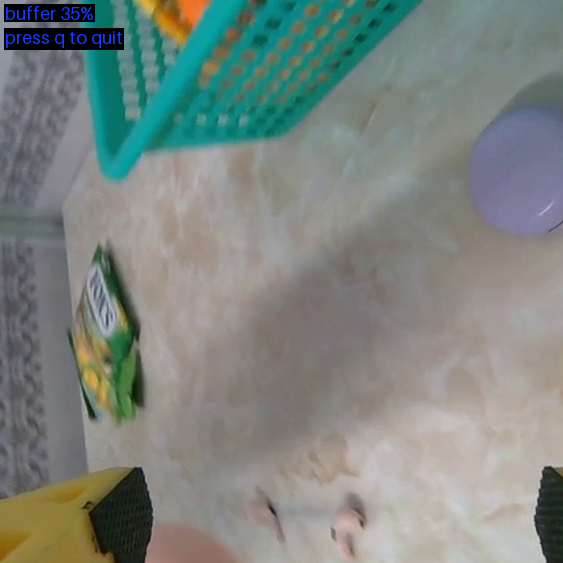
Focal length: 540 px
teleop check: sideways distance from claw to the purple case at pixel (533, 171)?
68 millimetres right

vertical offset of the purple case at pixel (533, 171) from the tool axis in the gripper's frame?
29 millimetres up

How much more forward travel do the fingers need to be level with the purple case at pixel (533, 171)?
~120 millimetres

